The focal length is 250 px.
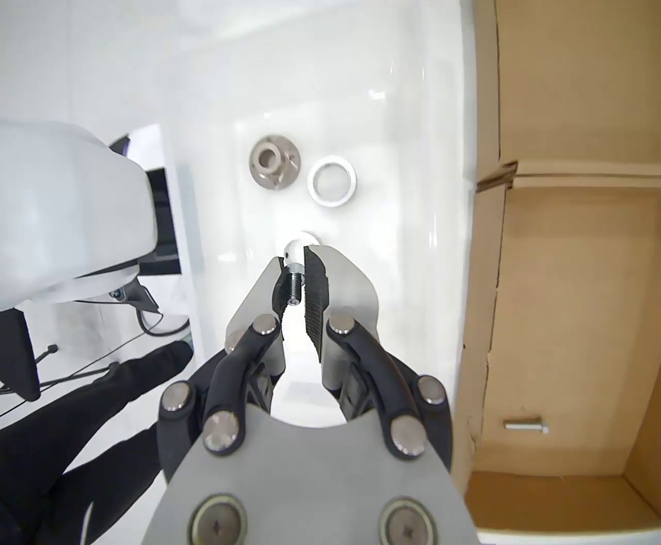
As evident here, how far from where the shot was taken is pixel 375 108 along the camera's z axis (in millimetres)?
233

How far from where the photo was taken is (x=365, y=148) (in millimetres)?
241

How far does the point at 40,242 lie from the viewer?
23.6 cm

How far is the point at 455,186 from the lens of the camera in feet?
0.742

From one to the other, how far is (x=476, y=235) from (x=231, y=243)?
259mm

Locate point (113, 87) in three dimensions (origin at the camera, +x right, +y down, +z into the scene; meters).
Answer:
(-0.939, -0.839, 1.105)

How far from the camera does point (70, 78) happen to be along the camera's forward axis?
118.7 centimetres

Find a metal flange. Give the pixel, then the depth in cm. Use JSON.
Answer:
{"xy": [275, 165], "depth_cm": 24.5}

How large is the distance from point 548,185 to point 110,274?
1.635 ft

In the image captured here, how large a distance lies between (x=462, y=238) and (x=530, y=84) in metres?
0.145

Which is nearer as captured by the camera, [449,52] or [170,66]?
[449,52]

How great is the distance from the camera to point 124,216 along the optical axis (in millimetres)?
319

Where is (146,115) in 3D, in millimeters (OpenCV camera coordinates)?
(-744, -668, 1069)

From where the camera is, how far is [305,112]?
250 millimetres

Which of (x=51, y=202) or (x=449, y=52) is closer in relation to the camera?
(x=449, y=52)

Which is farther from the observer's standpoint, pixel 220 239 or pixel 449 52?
pixel 220 239

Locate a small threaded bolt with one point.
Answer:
[293, 288]

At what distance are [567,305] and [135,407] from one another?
1798 millimetres

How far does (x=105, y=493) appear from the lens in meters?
0.553
